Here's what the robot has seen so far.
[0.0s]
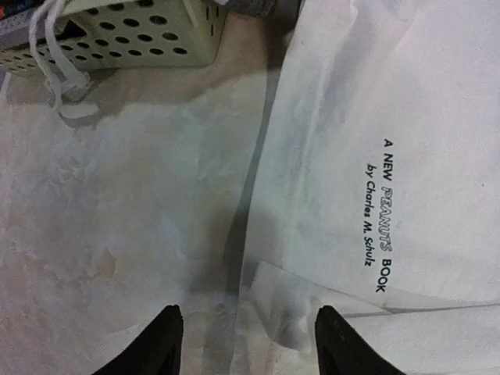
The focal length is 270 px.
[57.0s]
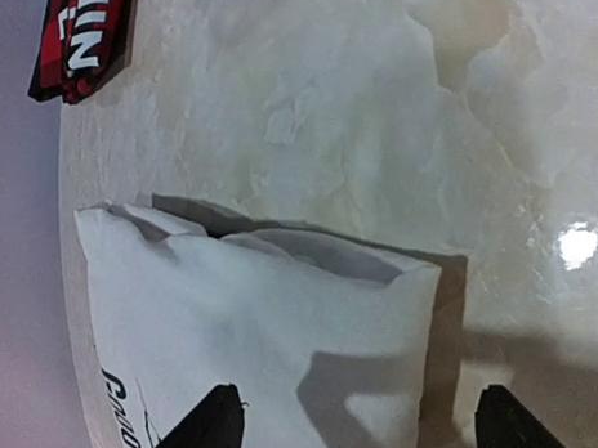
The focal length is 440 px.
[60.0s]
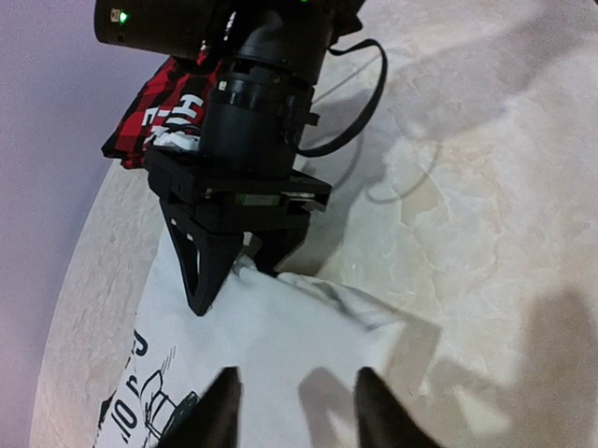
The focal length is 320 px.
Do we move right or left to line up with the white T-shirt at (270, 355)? Left
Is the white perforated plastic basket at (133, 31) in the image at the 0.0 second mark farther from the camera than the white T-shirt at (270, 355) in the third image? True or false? False
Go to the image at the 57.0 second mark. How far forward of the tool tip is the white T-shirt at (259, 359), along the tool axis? 2.3 centimeters
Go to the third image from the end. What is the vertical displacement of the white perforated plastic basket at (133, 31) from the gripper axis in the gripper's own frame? 11.0 centimeters up
